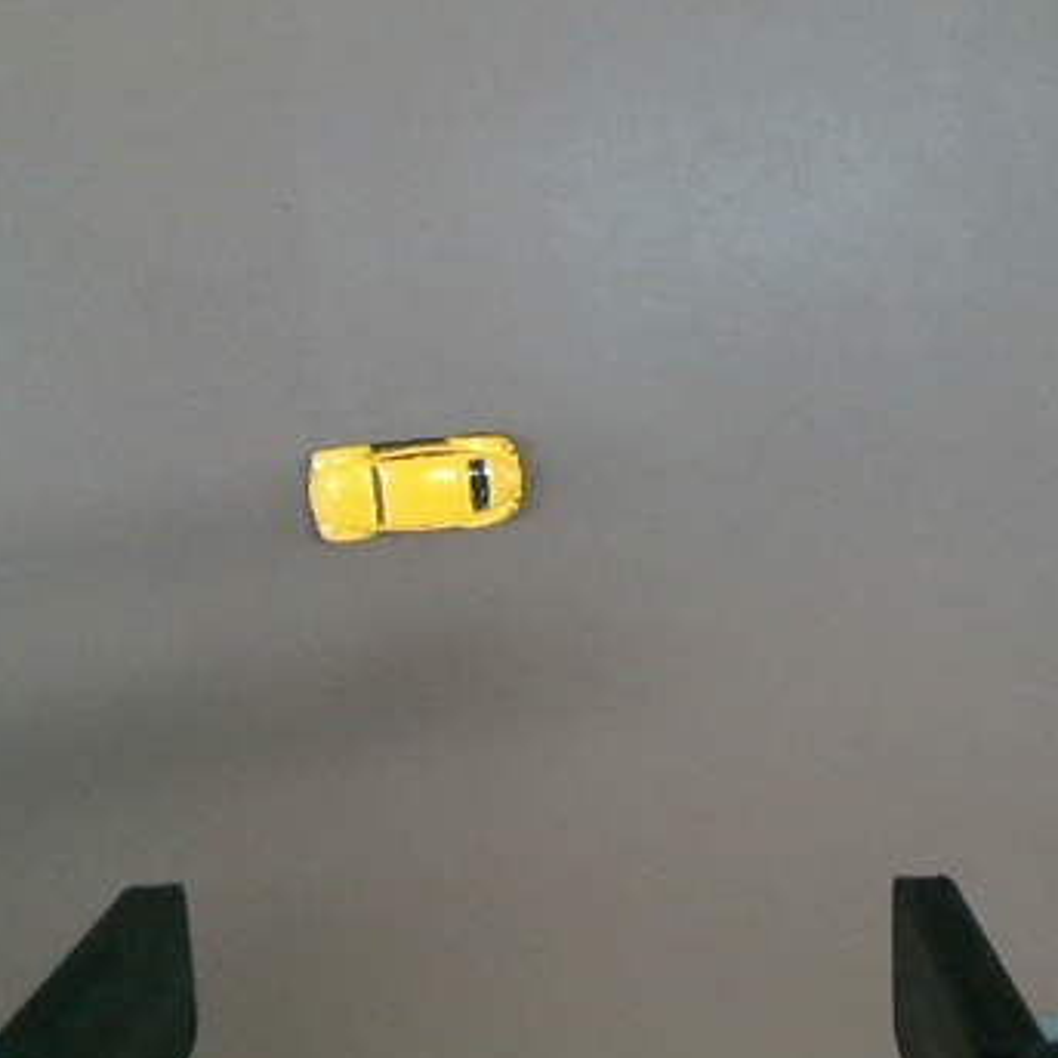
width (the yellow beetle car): 4 cm
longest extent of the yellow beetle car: 10 cm
